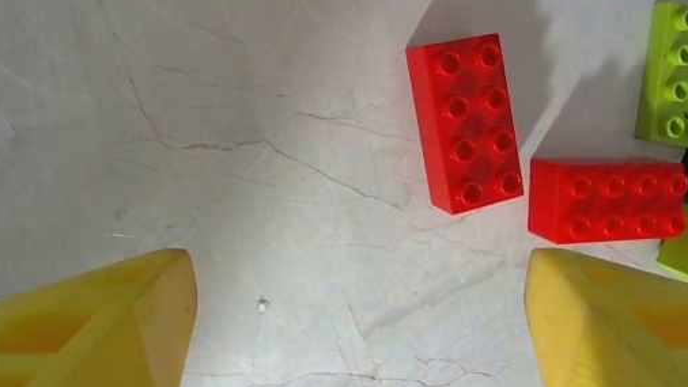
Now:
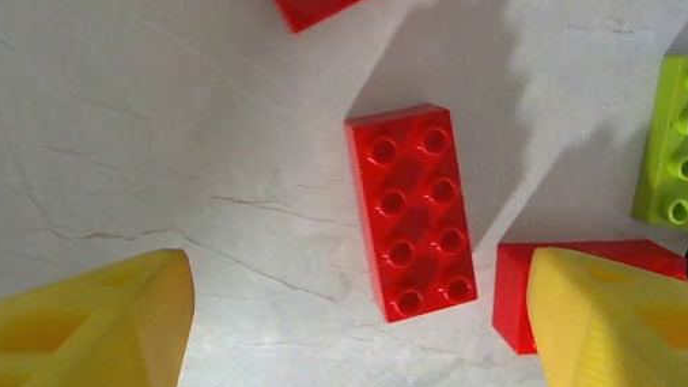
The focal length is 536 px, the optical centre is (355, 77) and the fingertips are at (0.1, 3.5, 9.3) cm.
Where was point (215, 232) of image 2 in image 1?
[299, 145]
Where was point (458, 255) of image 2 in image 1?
[509, 154]
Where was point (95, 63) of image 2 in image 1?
out of view
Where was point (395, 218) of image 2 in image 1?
[459, 120]
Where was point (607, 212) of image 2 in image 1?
[615, 134]
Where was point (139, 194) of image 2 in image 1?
[235, 110]
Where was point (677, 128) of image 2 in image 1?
[669, 59]
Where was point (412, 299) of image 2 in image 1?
[474, 191]
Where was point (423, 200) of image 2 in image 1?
[480, 107]
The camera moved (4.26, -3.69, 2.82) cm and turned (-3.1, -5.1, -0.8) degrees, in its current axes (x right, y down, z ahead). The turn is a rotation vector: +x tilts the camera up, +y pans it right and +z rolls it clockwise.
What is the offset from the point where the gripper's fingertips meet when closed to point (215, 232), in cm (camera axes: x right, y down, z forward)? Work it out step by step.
Match in image 1: (299, 145)
Lens distortion: small
Without the rotation = (299, 145) rotated by (3.1, 5.1, 0.8) degrees = (346, 115)
Parallax in x = 346 − 215 = 131 px
Pixels from centre = 346 − 355 = -9 px
Depth = (focal length × move right − pixels from centre × move ahead) ÷ parallax = (536 × 4.26 − (-9) × 2.82) ÷ 131 = (2283.36 − (-25.38)) ÷ 131 = 2308.74 ÷ 131 = 17.6 cm
Right of the camera = (x − centre x) × depth ÷ focal length = (215 − 355) × 17.6 ÷ 536 = -4.6 cm
Down from the camera = (y − centre y) × depth ÷ focal length = (232 − 77) × 17.6 ÷ 536 = 5.1 cm
Offset = (right, down, depth) − fingertips = (-4.6, 5.1, 17.6) − (0.1, 3.5, 9.3) = (-4.7, 1.6, 8.3) cm
If I closed now, would that point be between the fingertips? no
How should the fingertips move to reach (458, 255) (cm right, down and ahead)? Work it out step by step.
Match in image 1: (509, 154)
Lens distortion: small
Without the rotation = (509, 154) rotated by (3.1, 5.1, 0.8) degrees = (560, 129)
Parallax in y = 129 − 255 = -126 px
Pixels from centre = 129 − 77 = 52 px
Depth = (focal length × move down − pixels from centre × move ahead) ÷ parallax = (536 × (-3.69) − 52 × 2.82) ÷ (-126) = (-1977.84 − 146.64) ÷ (-126) = -2124.48 ÷ (-126) = 16.9 cm
Right of the camera = (x − centre x) × depth ÷ focal length = (458 − 355) × 16.9 ÷ 536 = 3.2 cm
Down from the camera = (y − centre y) × depth ÷ focal length = (255 − 77) × 16.9 ÷ 536 = 5.6 cm
Offset = (right, down, depth) − fingertips = (3.2, 5.6, 16.9) − (0.1, 3.5, 9.3) = (3.1, 2.1, 7.6) cm
If I closed now, would that point be between the fingertips? no
